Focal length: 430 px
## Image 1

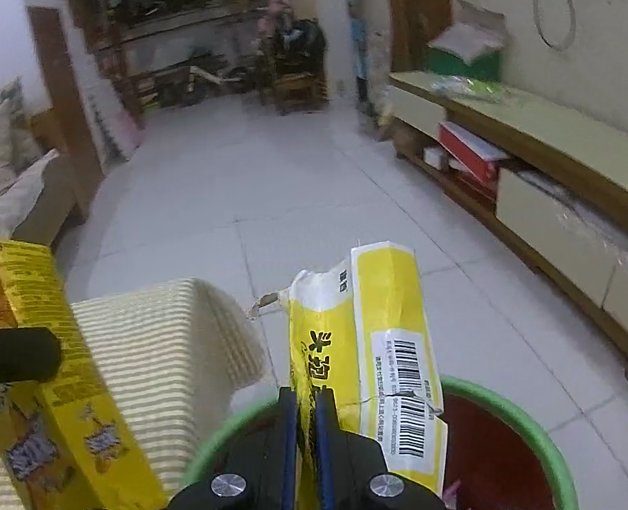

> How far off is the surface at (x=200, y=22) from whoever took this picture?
Depth: 3.97 meters.
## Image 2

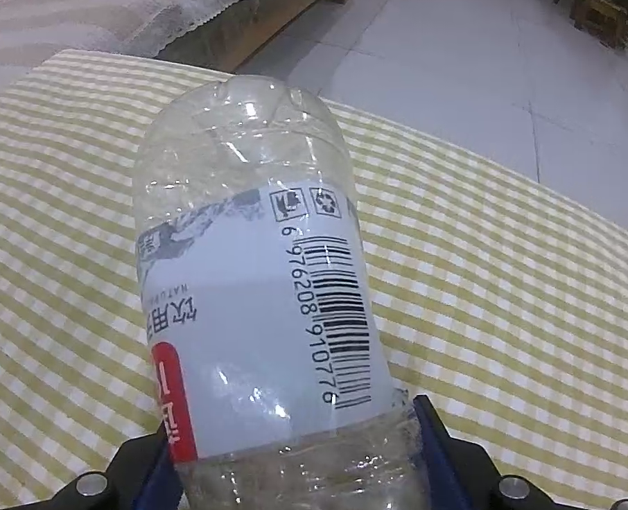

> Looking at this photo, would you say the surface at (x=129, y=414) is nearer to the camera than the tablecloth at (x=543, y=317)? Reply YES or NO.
YES.
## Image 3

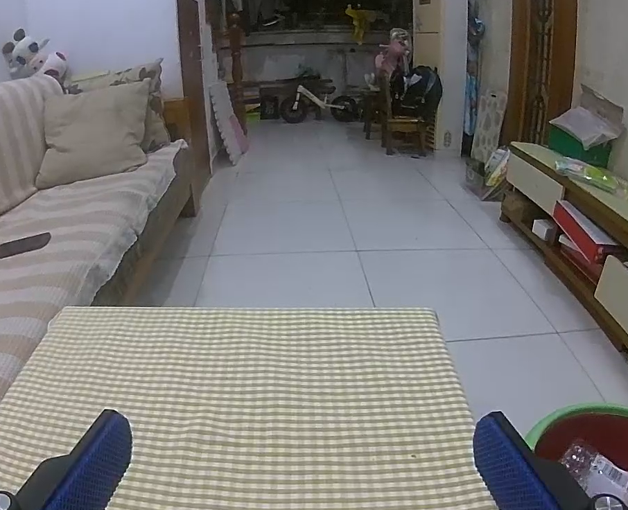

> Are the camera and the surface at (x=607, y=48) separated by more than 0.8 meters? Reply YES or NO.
YES.
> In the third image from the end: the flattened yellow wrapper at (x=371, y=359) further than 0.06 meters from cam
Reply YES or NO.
YES.
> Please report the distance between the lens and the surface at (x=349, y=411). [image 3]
The depth is 0.41 meters.
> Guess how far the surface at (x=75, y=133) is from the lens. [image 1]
That's 2.00 meters.
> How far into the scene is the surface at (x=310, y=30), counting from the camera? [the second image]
Depth: 1.30 meters.
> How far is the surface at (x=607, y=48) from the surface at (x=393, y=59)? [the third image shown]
My estimate is 1.99 meters.
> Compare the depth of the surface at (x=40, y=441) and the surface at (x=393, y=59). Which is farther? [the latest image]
The surface at (x=393, y=59) is farther.
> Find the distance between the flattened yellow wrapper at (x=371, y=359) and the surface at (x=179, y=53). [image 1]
roughly 4.76 meters
